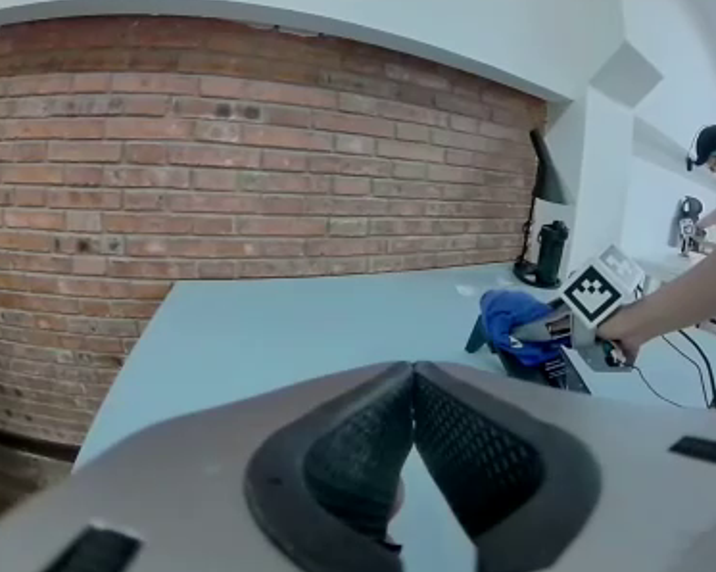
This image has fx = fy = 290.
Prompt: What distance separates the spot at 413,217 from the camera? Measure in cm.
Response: 87.8 centimeters

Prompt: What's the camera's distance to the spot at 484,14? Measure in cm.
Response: 52.9 centimeters

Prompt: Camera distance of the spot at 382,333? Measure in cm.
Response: 60.2 centimeters

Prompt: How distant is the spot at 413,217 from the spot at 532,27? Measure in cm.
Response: 75.8 centimeters

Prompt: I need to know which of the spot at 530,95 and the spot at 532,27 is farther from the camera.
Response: The spot at 530,95

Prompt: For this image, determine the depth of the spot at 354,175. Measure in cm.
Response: 77.9 centimeters

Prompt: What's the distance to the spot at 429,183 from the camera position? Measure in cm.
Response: 84.6 centimeters

